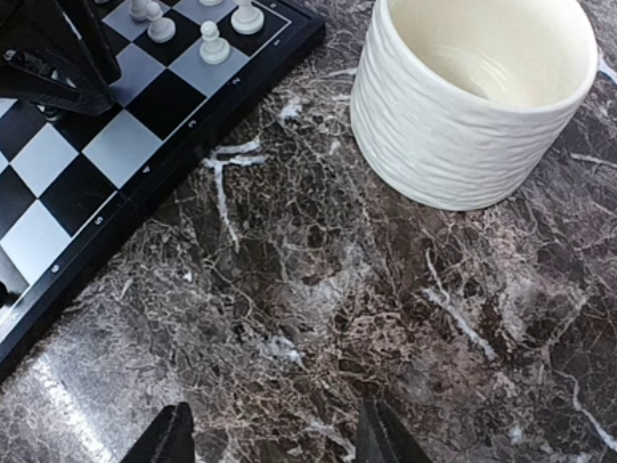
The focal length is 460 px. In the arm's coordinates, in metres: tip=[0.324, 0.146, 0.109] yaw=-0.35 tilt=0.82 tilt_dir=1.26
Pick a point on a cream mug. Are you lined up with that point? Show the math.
Cream mug: pixel (479, 61)
Going straight down, the gripper lands at: (286, 398)
Gap right in the picture ~ 0.098 m
Gap up in the picture ~ 0.150 m
Picture right, in the arm's axes = (cos(yaw), sin(yaw)) = (cos(-0.35), sin(-0.35)) = (0.939, -0.343)
Picture up, in the arm's axes = (-sin(yaw), cos(yaw)) = (0.343, 0.939)
Move = gap right * picture right + gap up * picture up = 0.098 * (0.939, -0.343) + 0.150 * (0.343, 0.939) = (0.143, 0.107) m
New position = tip + move = (0.324, 0.146) + (0.143, 0.107) = (0.467, 0.253) m
Length of the move = sqrt(0.143**2 + 0.107**2) = 0.179 m
Lined up (within 0.02 m)? 0.179 >= 0.02, so no
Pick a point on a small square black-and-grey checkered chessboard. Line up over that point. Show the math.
Small square black-and-grey checkered chessboard: pixel (27, 201)
Going straight down, the gripper lands at: (286, 398)
Gap right in the picture ~ -0.132 m
Gap up in the picture ~ 0.089 m
Picture right, in the arm's axes = (cos(yaw), sin(yaw)) = (cos(-0.35), sin(-0.35)) = (0.939, -0.343)
Picture up, in the arm's axes = (-sin(yaw), cos(yaw)) = (0.343, 0.939)
Move = gap right * picture right + gap up * picture up = -0.132 * (0.939, -0.343) + 0.089 * (0.343, 0.939) = (-0.093, 0.129) m
New position = tip + move = (0.324, 0.146) + (-0.093, 0.129) = (0.231, 0.275) m
Length of the move = sqrt((-0.093)**2 + 0.129**2) = 0.159 m
Lined up before moving (within 0.02 m)? 0.159 >= 0.02, so no
